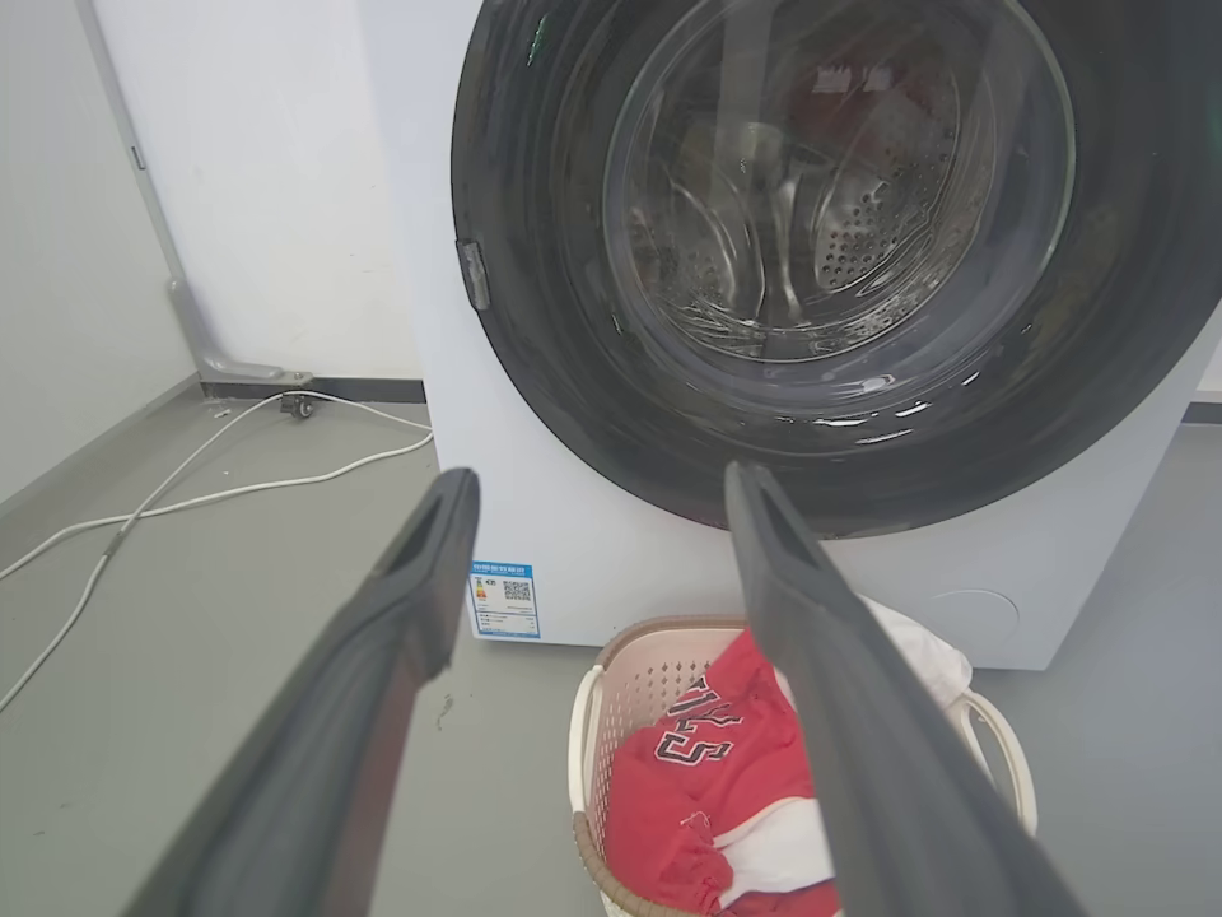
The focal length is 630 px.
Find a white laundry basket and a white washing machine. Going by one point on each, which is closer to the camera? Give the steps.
White laundry basket: pixel (661, 653), depth ~ 55.9 cm
White washing machine: pixel (824, 237), depth ~ 47.4 cm
Compare the depths: 47.4 < 55.9
Answer: white washing machine
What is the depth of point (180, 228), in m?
1.083
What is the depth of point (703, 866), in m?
0.410
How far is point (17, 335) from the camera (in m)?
0.841
